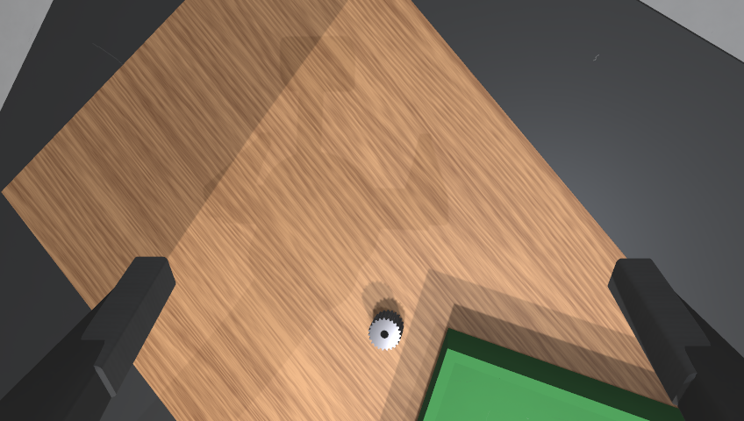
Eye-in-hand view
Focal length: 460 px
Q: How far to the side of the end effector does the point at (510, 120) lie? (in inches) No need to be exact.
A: That's 4 in to the right.
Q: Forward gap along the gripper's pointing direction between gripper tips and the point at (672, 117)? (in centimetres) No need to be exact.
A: Approximately 22 cm.
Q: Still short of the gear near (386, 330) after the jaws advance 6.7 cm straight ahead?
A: Yes.
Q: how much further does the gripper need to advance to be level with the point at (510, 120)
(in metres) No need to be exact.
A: 0.24 m.
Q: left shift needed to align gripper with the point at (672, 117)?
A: No.
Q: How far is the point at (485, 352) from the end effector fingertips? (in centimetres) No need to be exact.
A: 25 cm from the fingertips.
